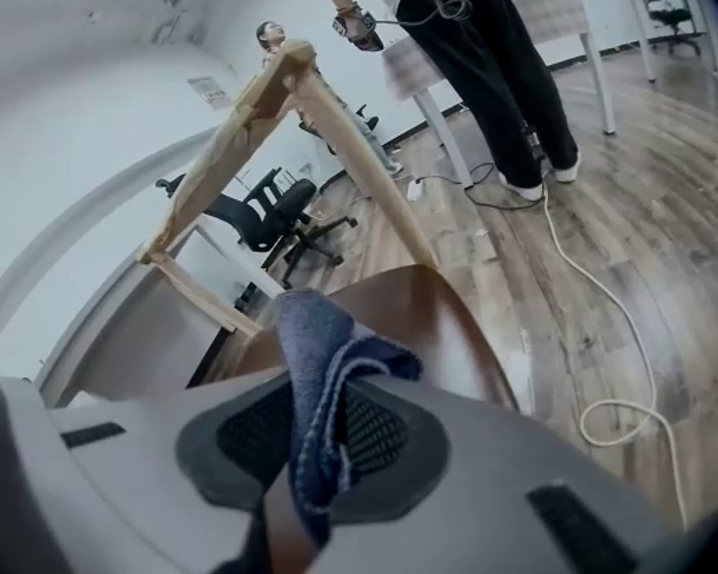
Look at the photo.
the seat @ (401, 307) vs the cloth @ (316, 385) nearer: the cloth
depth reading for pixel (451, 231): 87.3 centimeters
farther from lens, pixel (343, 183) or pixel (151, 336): pixel (343, 183)
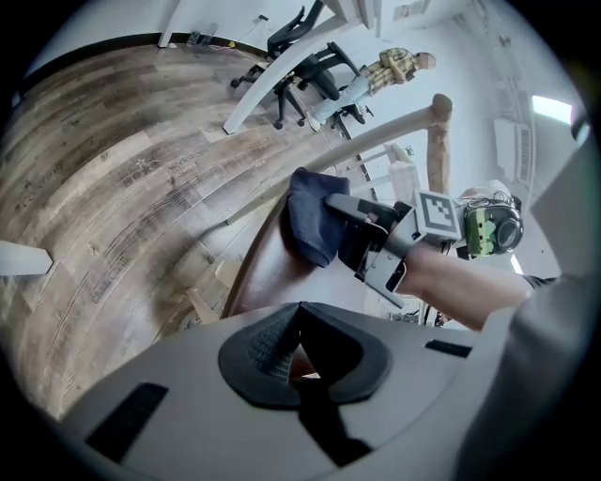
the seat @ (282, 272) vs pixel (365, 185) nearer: the seat @ (282, 272)
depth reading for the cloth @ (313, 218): 21.5 centimeters
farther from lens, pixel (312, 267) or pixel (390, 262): pixel (312, 267)
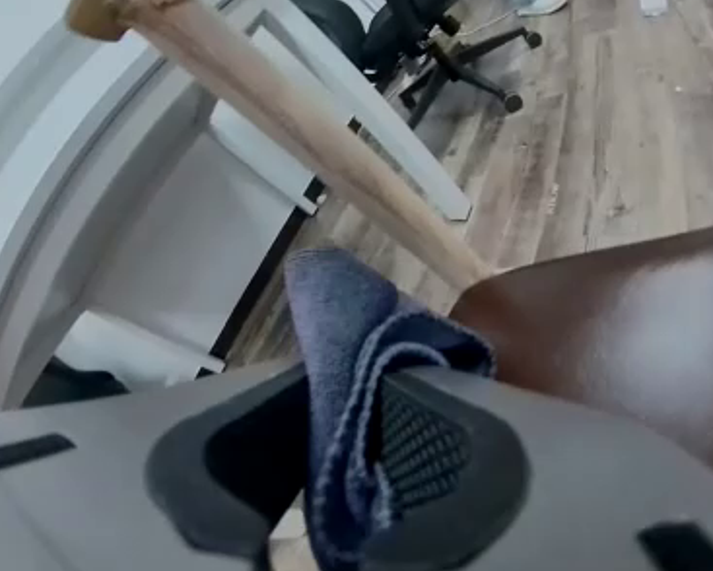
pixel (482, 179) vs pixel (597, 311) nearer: pixel (597, 311)
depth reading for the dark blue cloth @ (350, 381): 9.5 centimeters
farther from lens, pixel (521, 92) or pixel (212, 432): pixel (521, 92)
